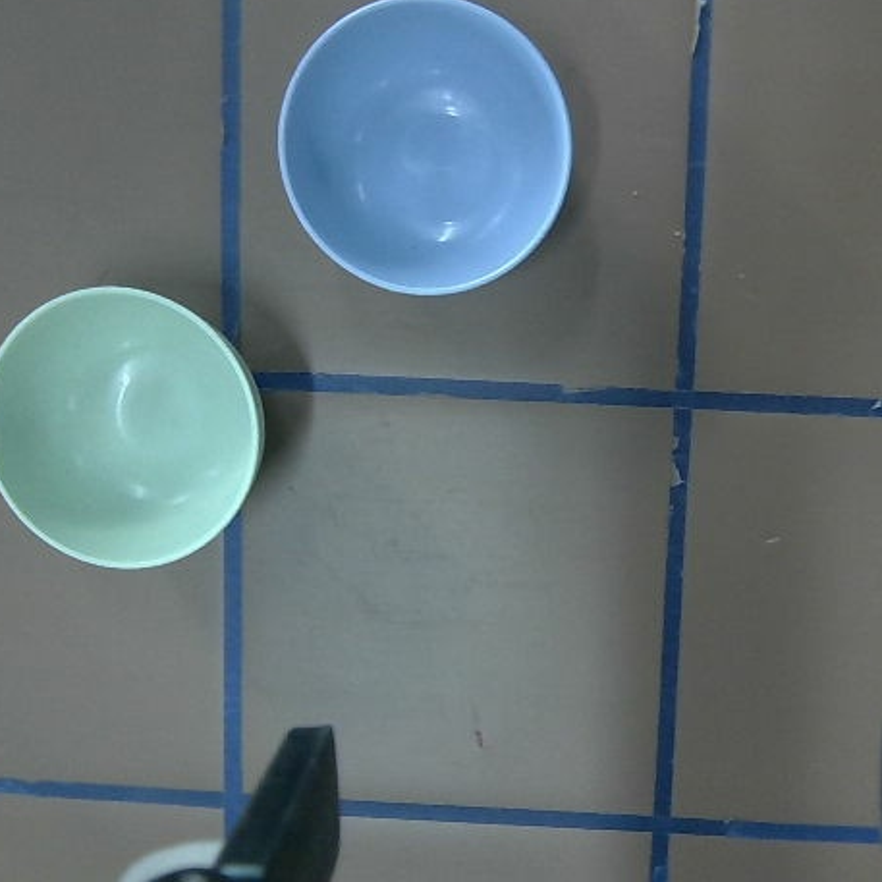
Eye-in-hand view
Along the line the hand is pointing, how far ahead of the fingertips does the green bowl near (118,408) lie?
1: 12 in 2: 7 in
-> 1
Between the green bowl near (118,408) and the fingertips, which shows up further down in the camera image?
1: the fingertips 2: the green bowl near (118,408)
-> 1
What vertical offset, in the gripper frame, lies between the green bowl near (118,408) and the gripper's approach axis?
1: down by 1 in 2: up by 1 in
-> 2
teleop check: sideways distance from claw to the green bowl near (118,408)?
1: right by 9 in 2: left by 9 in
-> 2
